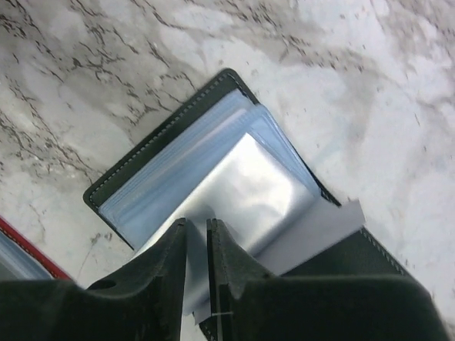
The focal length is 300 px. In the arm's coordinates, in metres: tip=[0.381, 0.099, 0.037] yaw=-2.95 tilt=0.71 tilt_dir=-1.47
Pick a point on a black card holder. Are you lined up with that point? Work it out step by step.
Black card holder: pixel (358, 254)
Where the gripper would land if it went straight down: (198, 219)
Error right in the picture ≈ 0.093 m
Error up in the picture ≈ -0.025 m
Picture right, in the arm's axes = (cos(yaw), sin(yaw)) = (cos(-2.95), sin(-2.95)) = (-0.982, -0.190)
Picture up, in the arm's axes = (-sin(yaw), cos(yaw)) = (0.190, -0.982)
Move = error right × picture right + error up × picture up = 0.093 × (-0.982, -0.190) + (-0.025) × (0.190, -0.982) = (-0.096, 0.007) m
Target = tip + move = (0.381, 0.099) + (-0.096, 0.007) = (0.285, 0.106) m
Length of the move = √((-0.096)² + 0.007²) = 0.096 m
Lined up (within 0.02 m)? 0.096 ≥ 0.02, so no
